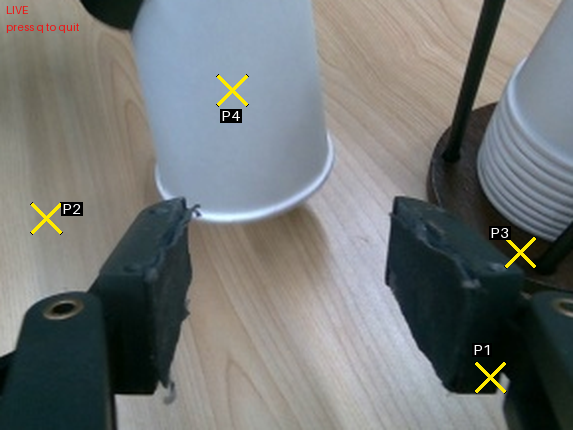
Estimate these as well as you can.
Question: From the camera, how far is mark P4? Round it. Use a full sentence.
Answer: Seen from the camera, mark P4 lies at a depth of 13 cm.

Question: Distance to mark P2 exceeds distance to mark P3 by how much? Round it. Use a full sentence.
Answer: The range offset of mark P2 beyond mark P3 is 5 cm.

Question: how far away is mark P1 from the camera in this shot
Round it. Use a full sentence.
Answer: The estimated depth of mark P1 from the camera is 8 cm.

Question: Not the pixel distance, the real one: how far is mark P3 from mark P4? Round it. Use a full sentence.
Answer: In the real scene, mark P3 and mark P4 are separated by 14 cm, point to point.

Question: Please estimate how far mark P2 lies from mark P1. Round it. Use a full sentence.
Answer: The 3D distance between mark P2 and mark P1 comes to 23 cm.

